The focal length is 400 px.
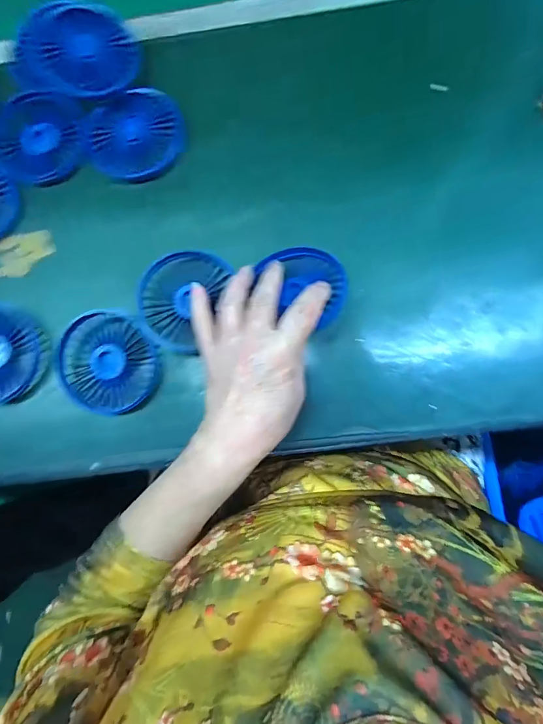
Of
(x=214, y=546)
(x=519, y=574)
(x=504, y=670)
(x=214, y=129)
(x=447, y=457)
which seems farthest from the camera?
(x=447, y=457)

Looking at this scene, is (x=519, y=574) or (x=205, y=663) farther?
(x=519, y=574)

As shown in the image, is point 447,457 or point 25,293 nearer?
point 25,293

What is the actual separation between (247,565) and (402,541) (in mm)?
97

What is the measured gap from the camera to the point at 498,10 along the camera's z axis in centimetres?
35.3

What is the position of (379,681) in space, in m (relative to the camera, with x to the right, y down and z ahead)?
(0.047, 0.138, 0.171)

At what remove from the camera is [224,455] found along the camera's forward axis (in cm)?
27.4

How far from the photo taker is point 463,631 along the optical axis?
0.653 feet

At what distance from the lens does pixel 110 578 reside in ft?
0.95

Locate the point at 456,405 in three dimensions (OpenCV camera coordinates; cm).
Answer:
(15.2, 3.6, 32.6)

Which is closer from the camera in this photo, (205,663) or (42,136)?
(205,663)

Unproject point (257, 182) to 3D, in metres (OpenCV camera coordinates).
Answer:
(-0.014, -0.173, 0.383)

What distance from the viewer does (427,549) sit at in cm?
24.1

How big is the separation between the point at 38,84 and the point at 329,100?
0.892 ft

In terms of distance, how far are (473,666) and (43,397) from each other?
0.36 m

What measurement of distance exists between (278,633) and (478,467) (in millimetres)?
418

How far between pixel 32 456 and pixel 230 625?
251 mm

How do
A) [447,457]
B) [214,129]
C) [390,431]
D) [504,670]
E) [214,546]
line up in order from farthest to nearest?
[447,457] → [214,129] → [390,431] → [214,546] → [504,670]

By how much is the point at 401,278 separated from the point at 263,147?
18.2 centimetres

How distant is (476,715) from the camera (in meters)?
0.16

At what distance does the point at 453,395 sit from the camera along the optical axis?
32.7 centimetres

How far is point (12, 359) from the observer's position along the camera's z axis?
354 mm

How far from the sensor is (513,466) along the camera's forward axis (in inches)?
28.73
